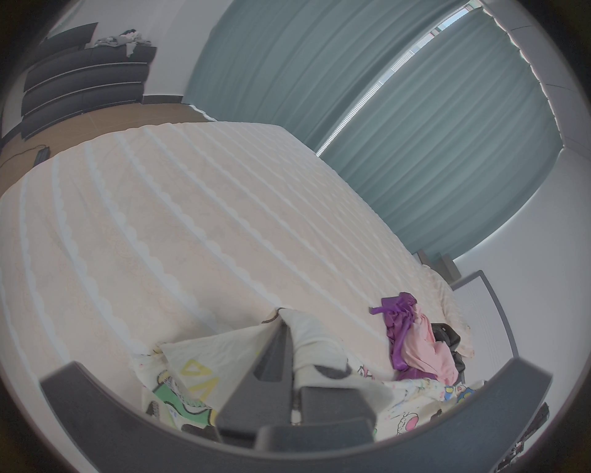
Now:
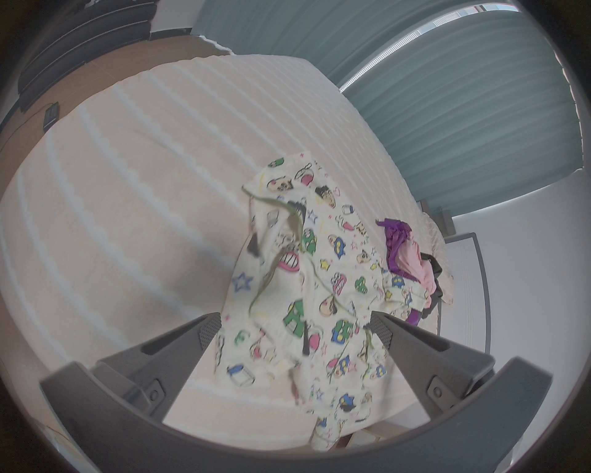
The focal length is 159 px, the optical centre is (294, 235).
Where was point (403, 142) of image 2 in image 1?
[389, 196]
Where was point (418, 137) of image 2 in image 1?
[403, 188]
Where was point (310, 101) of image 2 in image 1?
[276, 167]
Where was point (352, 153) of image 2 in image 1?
[331, 223]
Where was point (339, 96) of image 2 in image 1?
[314, 160]
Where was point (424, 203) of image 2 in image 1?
[421, 253]
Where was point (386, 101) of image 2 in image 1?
[365, 158]
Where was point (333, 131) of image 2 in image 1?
[304, 200]
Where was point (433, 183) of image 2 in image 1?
[427, 230]
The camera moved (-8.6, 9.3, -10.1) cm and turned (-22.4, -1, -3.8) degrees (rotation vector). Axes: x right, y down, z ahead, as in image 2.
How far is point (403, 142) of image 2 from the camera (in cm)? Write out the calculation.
In image 1: (389, 196)
Lens distortion: too large to triangulate
Estimated depth ≈ 108.9 cm
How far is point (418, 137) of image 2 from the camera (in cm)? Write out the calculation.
In image 1: (403, 188)
Lens distortion: too large to triangulate
Estimated depth ≈ 99.0 cm
